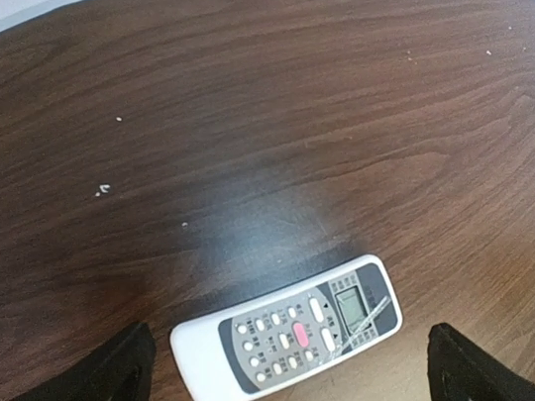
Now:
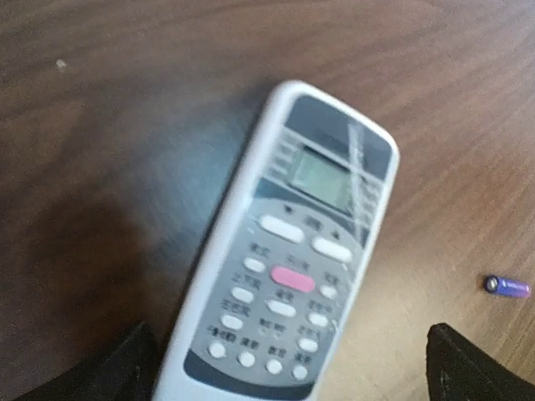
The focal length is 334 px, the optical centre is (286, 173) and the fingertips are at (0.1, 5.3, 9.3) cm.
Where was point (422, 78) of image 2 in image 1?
[423, 221]
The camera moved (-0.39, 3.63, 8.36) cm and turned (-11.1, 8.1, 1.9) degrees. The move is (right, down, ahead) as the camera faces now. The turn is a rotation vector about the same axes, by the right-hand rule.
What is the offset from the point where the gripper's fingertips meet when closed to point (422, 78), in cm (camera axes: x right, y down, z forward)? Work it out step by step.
In image 1: (423, 221)
Lens distortion: too large to triangulate
Depth: about 16.2 cm
Right of the camera: about 7.2 cm
Down from the camera: about -5.0 cm
From the fingertips = (right, down, depth) - fingertips = (7.2, -5.0, 16.2) - (0.1, 5.3, 9.3) = (7.1, -10.3, 6.9) cm
Between the fingers? no
